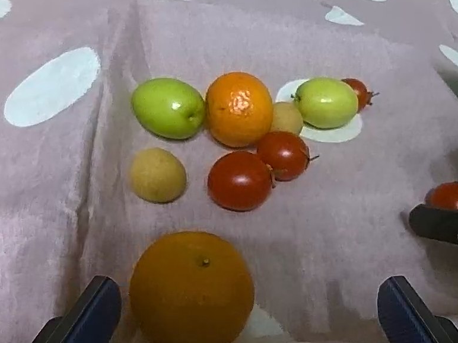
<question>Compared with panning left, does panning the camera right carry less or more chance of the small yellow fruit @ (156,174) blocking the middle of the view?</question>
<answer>Less</answer>
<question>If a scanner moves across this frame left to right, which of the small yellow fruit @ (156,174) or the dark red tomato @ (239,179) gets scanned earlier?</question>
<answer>The small yellow fruit</answer>
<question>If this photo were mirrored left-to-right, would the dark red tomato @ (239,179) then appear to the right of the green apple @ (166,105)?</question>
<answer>No</answer>
